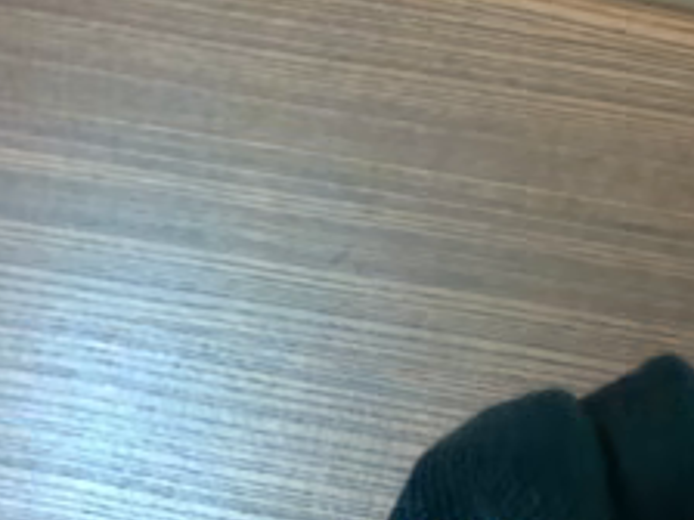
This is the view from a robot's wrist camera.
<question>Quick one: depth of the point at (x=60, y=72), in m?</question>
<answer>0.344 meters</answer>
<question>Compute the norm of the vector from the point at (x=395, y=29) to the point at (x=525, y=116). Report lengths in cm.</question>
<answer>5.2 centimeters</answer>
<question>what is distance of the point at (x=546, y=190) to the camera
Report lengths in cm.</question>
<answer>30.0 centimeters</answer>
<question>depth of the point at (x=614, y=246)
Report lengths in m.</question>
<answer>0.291 meters</answer>
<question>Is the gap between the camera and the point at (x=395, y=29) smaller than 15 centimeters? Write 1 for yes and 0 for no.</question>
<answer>0</answer>
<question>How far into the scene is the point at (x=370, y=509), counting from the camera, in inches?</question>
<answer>11.2 inches</answer>
